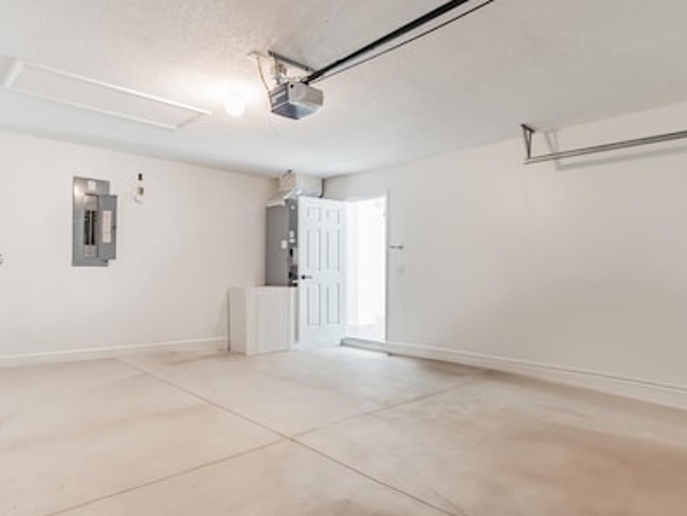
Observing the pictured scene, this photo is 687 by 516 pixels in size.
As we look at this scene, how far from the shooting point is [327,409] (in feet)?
10.9

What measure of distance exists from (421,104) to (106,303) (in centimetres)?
438

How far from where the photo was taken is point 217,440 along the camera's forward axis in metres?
2.65

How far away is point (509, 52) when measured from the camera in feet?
9.35

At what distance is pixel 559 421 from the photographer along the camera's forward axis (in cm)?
317

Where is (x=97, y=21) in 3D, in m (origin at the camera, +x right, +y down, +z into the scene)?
(-1.46, -1.40, 2.44)

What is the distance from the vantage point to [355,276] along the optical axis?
8038 mm

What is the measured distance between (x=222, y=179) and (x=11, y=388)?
3.67 metres

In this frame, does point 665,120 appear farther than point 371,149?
No

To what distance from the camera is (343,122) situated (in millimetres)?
4159

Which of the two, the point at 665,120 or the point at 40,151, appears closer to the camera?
the point at 665,120

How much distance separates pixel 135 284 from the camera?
213 inches

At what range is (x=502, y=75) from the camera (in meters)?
3.19

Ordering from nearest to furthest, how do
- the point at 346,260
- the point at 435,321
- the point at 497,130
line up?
the point at 497,130 → the point at 435,321 → the point at 346,260

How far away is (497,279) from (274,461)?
3.39 m

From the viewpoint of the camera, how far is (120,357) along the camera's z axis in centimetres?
516

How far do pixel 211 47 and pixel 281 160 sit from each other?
292 centimetres

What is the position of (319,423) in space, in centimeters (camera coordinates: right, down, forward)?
(-18, 119, 300)

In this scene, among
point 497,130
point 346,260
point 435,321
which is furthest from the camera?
point 346,260

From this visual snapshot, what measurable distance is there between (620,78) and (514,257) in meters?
2.00

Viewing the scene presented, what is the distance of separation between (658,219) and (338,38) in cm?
325

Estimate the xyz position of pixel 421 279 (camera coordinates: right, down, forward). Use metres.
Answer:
(1.02, 0.29, 5.57)

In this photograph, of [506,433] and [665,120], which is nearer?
[506,433]
